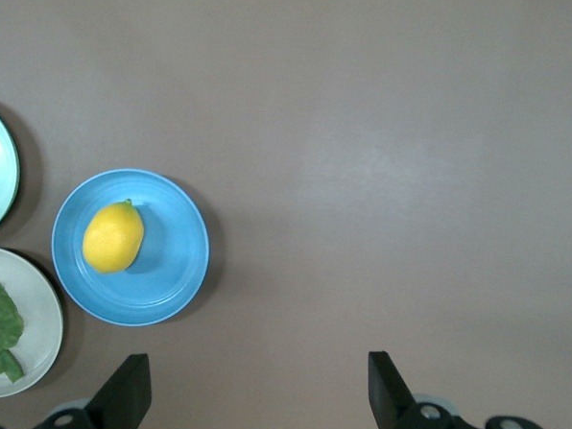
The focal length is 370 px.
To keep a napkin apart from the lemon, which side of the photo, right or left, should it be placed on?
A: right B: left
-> A
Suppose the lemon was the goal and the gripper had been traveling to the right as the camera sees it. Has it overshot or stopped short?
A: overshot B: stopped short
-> A
